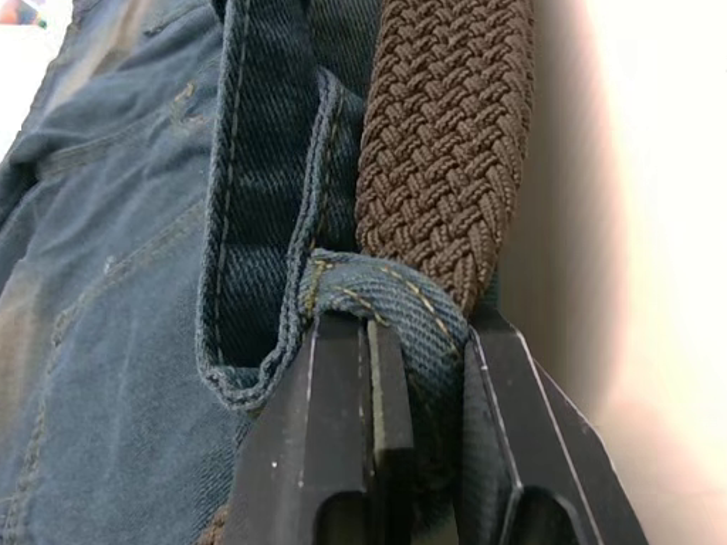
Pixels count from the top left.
How far back from the lens is pixel (156,149) (metres)? Return JSON.
=> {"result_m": 0.249}
What's the length of the vector from pixel (700,84) to pixel (707,73) (metres)? Return JSON.
=> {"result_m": 0.003}
Pixel (714,355) and pixel (700,84): which one is nearer to the camera? Return JSON.
=> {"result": "pixel (714,355)"}
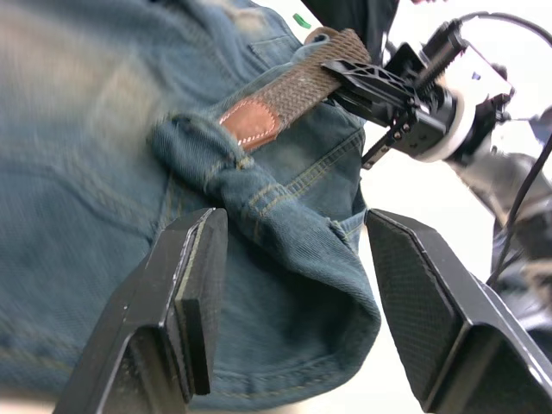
How far back from the lens is pixel (406,148) (metres)? Return JSON.
=> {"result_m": 0.266}
What's the length of the vector from pixel (23,52) to pixel (346,320) (metres)? Return JSON.
=> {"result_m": 0.198}
Pixel (400,266) and pixel (51,33): which one is nearer to the camera? Return JSON.
=> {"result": "pixel (400,266)"}
